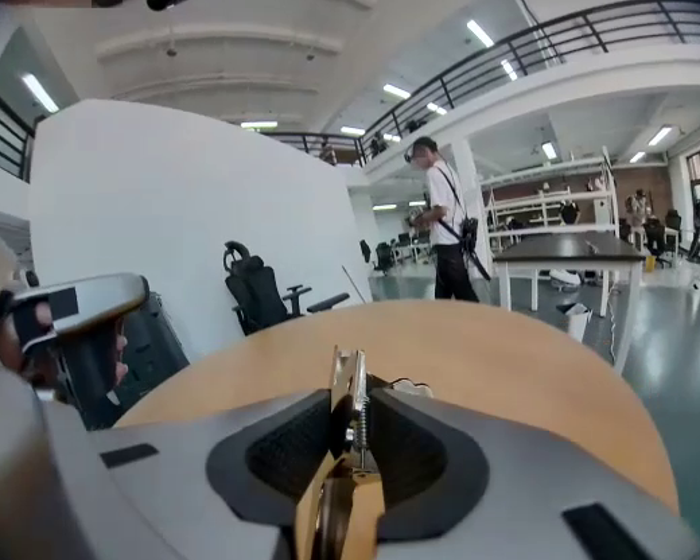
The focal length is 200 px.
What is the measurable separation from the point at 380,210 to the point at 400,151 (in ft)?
12.263

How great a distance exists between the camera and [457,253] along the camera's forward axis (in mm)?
1554

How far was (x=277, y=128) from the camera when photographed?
6029 millimetres

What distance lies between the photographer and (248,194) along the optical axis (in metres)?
2.133

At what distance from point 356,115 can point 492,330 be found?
8.061 meters

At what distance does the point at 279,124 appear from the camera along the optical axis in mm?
5909

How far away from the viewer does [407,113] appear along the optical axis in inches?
158.95

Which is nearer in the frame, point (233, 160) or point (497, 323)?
point (497, 323)

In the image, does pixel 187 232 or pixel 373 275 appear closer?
pixel 187 232

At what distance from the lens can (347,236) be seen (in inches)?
115.48

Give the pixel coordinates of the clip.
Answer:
(352, 400)

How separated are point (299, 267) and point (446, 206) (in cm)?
177.6

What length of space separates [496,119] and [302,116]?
6365 millimetres

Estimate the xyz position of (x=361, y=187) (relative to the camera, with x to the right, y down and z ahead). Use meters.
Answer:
(0.304, -2.503, 5.256)

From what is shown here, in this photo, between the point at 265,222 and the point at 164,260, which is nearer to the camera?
the point at 164,260

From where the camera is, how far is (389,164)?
4.296m

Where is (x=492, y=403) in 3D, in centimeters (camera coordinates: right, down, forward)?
(21.6, 18.6, 24.1)

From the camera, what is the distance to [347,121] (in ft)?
20.550
